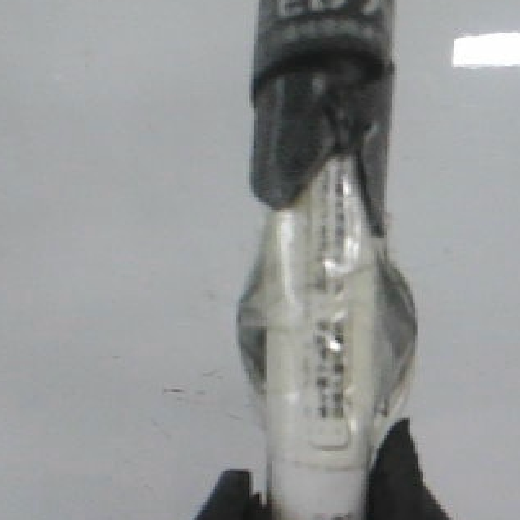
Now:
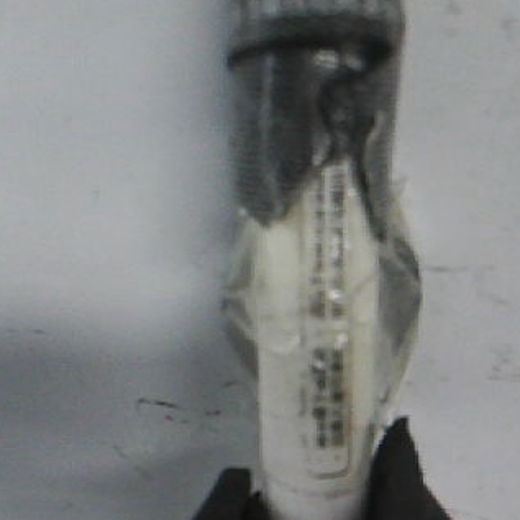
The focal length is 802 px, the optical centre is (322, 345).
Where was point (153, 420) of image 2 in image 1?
[170, 398]
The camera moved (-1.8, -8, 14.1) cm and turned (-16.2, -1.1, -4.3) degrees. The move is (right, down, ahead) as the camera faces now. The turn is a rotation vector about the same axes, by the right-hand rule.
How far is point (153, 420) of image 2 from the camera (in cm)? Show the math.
Same point in image 1: (170, 398)
Lens distortion: small
Corrected for the turn = (170, 398) rotated by (16.2, 1.1, 4.3) degrees = (188, 157)
Disparity in y = 157 - 420 = -263 px
Pixels from centre = 157 - 345 = -188 px
Depth = (focal length * move down - pixels from centre * move ahead) / disparity = (802 * (-8) - (-188) * 14.1) / (-263) = (-6416 - (-2650.8)) / (-263) = -3765.2 / (-263) = 14.3 cm
